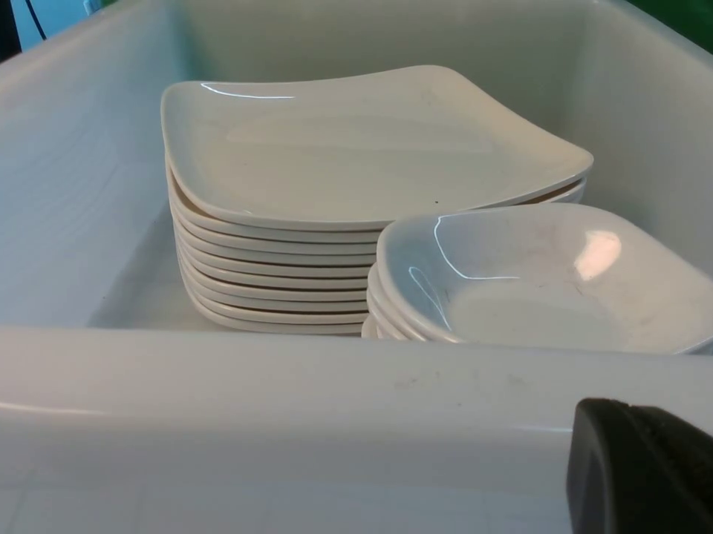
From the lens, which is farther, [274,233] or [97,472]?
[274,233]

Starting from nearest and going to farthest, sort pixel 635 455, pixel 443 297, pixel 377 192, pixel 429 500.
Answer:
pixel 635 455, pixel 429 500, pixel 443 297, pixel 377 192

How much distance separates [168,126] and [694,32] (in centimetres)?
46.1

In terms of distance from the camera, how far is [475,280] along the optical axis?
31.0 cm

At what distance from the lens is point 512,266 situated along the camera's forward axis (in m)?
0.314

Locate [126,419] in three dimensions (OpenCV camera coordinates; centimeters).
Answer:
(-4.6, 3.1, 13.7)

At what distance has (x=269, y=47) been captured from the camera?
0.595 m

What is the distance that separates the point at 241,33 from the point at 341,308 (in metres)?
0.331

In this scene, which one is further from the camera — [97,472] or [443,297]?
[443,297]

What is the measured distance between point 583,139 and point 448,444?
0.463 meters

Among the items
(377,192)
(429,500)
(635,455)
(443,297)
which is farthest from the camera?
(377,192)

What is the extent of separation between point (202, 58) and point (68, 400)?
51.5 cm

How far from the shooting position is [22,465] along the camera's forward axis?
142 mm

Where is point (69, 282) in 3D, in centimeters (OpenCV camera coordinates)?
(-16.6, 0.9, 39.5)

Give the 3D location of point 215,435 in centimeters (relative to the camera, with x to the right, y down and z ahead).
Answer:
(-2.8, 3.4, 13.6)

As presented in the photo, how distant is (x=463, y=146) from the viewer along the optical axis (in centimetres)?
47.0

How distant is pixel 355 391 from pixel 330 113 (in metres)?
0.403

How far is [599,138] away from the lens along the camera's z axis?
51.0 centimetres

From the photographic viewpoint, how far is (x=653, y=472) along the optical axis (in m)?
0.094

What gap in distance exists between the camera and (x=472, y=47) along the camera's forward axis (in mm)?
587

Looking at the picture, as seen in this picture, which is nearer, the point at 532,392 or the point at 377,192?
the point at 532,392

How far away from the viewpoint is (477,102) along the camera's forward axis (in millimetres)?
501

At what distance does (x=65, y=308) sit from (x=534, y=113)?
0.432 m
